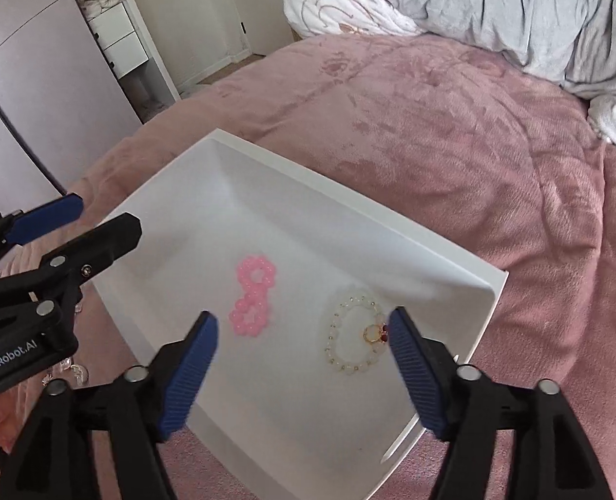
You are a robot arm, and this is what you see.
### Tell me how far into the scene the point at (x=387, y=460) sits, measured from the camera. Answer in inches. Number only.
4.8

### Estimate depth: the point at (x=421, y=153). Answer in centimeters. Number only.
34.8

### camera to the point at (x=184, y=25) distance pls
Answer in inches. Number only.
62.0

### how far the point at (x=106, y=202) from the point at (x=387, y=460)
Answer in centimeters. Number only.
43.7

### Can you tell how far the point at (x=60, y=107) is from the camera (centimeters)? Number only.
95.4

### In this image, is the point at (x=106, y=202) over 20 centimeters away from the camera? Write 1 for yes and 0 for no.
1

